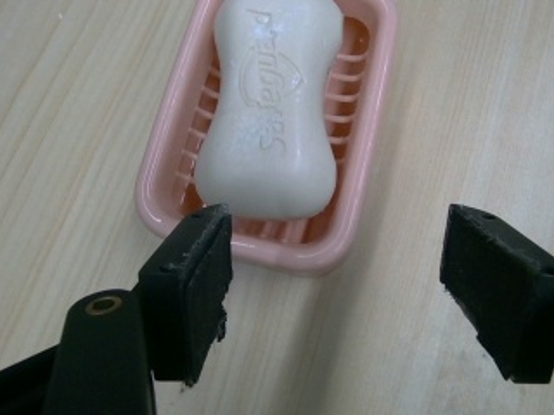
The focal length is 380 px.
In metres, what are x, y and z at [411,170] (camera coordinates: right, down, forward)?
(0.061, -0.017, 0.166)

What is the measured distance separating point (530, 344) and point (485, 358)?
0.095 metres

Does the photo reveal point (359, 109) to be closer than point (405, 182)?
Yes

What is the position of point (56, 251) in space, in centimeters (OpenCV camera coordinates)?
(-10.1, 2.0, 18.0)

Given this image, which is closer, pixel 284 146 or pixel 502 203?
pixel 284 146

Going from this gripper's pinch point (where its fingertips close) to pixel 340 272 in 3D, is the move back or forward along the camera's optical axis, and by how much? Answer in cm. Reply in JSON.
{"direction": "forward", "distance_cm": 4.8}

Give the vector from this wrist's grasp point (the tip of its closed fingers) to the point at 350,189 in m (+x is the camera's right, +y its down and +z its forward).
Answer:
(0.009, -0.014, 0.022)

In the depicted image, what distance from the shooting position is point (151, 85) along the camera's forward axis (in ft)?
0.629

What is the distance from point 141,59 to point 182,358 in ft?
0.555

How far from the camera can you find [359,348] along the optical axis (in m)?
0.153

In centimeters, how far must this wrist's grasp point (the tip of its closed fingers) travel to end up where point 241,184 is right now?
3.7

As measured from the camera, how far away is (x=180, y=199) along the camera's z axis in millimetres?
158

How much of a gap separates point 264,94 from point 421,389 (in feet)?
0.427

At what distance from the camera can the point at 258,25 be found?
13.4 cm

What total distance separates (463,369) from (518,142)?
0.335 ft

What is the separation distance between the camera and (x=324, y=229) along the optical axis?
142mm

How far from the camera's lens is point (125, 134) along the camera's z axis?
0.188 metres

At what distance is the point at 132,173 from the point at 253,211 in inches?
3.20

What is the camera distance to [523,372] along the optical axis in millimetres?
68

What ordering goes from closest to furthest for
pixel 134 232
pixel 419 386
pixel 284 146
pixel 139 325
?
pixel 139 325
pixel 284 146
pixel 419 386
pixel 134 232

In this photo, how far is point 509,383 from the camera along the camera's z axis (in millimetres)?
143

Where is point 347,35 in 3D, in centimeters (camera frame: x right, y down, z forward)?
(3.1, -7.7, 16.6)

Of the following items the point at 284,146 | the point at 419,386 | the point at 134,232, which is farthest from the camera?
the point at 134,232

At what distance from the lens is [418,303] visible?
0.154 m

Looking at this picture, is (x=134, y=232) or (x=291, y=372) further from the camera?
(x=134, y=232)

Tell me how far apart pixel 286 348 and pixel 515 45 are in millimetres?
176

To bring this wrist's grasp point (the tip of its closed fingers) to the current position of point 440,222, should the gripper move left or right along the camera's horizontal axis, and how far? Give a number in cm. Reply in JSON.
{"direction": "right", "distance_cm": 5.4}
